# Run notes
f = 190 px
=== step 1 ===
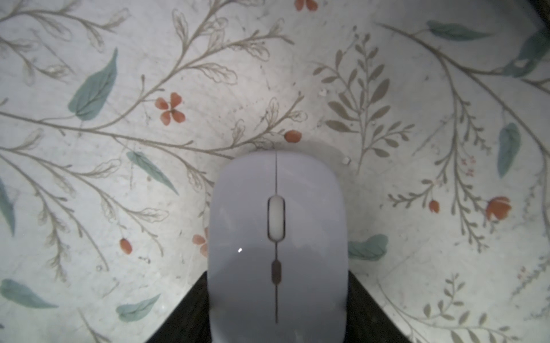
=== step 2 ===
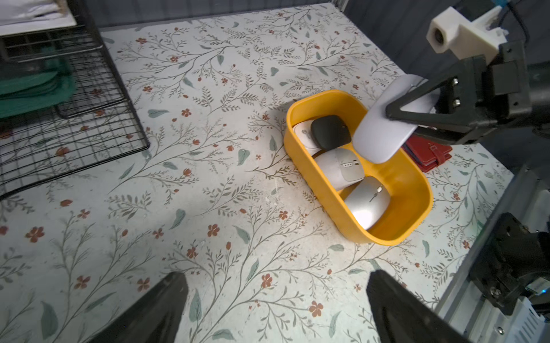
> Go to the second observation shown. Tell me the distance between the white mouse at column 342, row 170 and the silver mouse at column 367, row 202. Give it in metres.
About 0.061m
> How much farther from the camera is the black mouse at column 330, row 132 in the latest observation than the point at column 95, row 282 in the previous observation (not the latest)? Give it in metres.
0.227m
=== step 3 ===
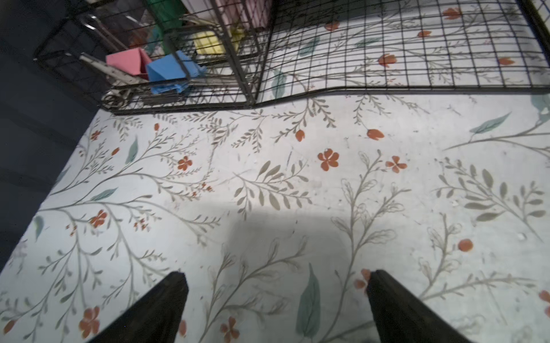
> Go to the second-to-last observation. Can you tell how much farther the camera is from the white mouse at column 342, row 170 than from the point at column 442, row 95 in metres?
About 0.090m
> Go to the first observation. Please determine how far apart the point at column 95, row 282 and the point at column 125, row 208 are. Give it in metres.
About 0.043m
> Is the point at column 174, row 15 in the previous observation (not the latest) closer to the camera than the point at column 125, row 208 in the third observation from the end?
No
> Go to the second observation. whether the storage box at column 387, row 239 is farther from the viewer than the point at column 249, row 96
No
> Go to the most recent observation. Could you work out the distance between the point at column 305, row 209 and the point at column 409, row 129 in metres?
About 0.095m
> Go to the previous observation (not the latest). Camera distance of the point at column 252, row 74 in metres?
About 0.420m
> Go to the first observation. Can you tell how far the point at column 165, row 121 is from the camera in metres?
About 0.090m
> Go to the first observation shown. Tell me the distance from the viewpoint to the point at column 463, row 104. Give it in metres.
About 0.087m
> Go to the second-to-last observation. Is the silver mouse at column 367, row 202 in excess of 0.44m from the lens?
No
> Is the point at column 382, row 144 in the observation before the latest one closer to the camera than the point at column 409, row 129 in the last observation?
No
